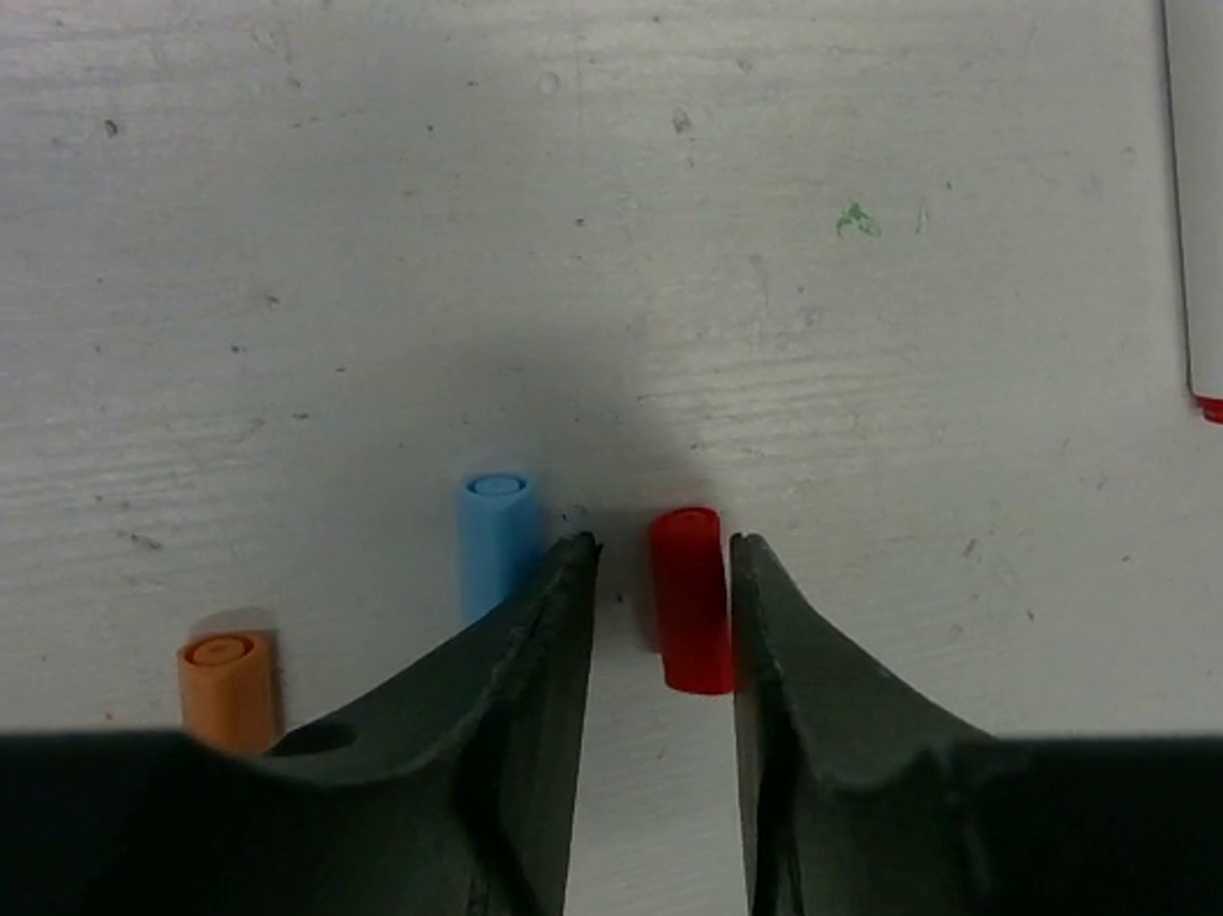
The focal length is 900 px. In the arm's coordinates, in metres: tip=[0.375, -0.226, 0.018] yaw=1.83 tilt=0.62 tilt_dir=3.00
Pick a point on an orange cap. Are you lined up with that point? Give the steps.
Orange cap: at (227, 686)
Where the gripper would land if it went straight down: (674, 551)
Error right in the image ≈ -0.068 m
Error up in the image ≈ -0.012 m
Image right, in the arm's axes = (cos(yaw), sin(yaw)) = (cos(1.83), sin(1.83)) = (-0.256, 0.967)
Image up, in the arm's axes = (-sin(yaw), cos(yaw)) = (-0.967, -0.256)
Move = error right * image right + error up * image up = -0.068 * (-0.256, 0.967) + (-0.012) * (-0.967, -0.256) = (0.029, -0.063) m
Goal = tip + move = (0.375, -0.226) + (0.029, -0.063) = (0.404, -0.289) m
Distance to move = sqrt(0.029^2 + (-0.063)^2) = 0.069 m
Lined up (within 0.02 m)? 0.069 >= 0.02, so no
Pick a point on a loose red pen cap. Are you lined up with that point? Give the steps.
Loose red pen cap: at (693, 598)
Where the gripper would land if it went straight down: (674, 551)
Error right in the image ≈ 0.003 m
Error up in the image ≈ -0.007 m
Image right, in the arm's axes = (cos(yaw), sin(yaw)) = (cos(1.83), sin(1.83)) = (-0.256, 0.967)
Image up, in the arm's axes = (-sin(yaw), cos(yaw)) = (-0.967, -0.256)
Move = error right * image right + error up * image up = 0.003 * (-0.256, 0.967) + (-0.007) * (-0.967, -0.256) = (0.006, 0.005) m
Goal = tip + move = (0.375, -0.226) + (0.006, 0.005) = (0.381, -0.221) m
Distance to move = sqrt(0.006^2 + 0.005^2) = 0.008 m
Lined up (within 0.02 m)? 0.008 < 0.02, so yes
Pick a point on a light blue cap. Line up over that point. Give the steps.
Light blue cap: at (497, 534)
Where the gripper would land if it went straight down: (674, 551)
Error right in the image ≈ -0.028 m
Error up in the image ≈ 0.007 m
Image right, in the arm's axes = (cos(yaw), sin(yaw)) = (cos(1.83), sin(1.83)) = (-0.256, 0.967)
Image up, in the arm's axes = (-sin(yaw), cos(yaw)) = (-0.967, -0.256)
Move = error right * image right + error up * image up = -0.028 * (-0.256, 0.967) + 0.007 * (-0.967, -0.256) = (0.000, -0.029) m
Goal = tip + move = (0.375, -0.226) + (0.000, -0.029) = (0.375, -0.255) m
Distance to move = sqrt(0.000^2 + (-0.029)^2) = 0.029 m
Lined up before moving (within 0.02 m)? 0.029 >= 0.02, so no
